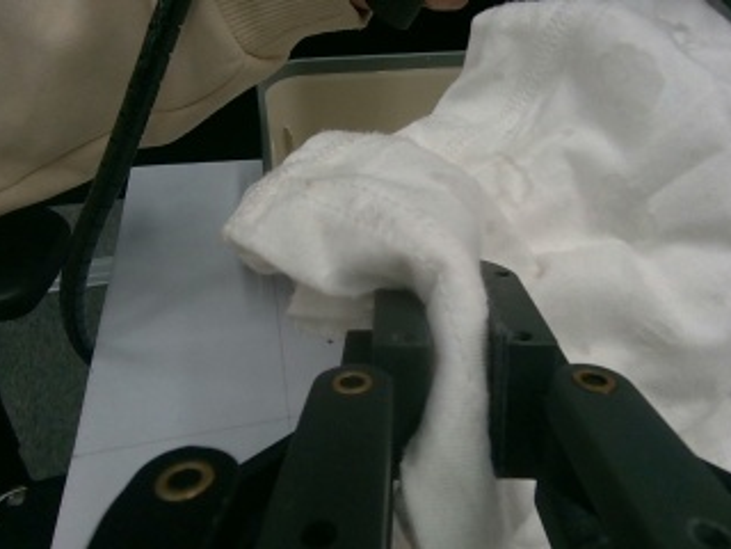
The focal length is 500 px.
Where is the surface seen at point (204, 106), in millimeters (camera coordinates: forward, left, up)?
(239, 76, 79)

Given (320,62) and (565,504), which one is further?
(320,62)

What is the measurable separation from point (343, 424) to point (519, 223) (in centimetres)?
9.7

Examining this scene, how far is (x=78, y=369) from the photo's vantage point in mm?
1051

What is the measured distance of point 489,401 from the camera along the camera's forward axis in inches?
3.17

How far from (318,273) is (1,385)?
47.02 inches

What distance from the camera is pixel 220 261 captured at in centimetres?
35.1

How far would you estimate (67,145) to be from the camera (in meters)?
0.247

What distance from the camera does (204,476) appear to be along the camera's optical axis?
0.060 m

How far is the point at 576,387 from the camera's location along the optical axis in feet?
0.225

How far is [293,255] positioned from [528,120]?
95 millimetres

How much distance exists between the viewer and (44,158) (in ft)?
0.812

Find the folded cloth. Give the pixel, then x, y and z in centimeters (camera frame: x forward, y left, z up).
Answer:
(451, 332), at (8.4, -1.5, -1.0)

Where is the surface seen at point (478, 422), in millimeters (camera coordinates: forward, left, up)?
(79, -18, -24)

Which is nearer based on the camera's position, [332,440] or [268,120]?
[332,440]

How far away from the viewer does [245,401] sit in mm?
276

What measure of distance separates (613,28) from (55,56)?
0.718ft

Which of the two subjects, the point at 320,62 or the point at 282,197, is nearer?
the point at 282,197
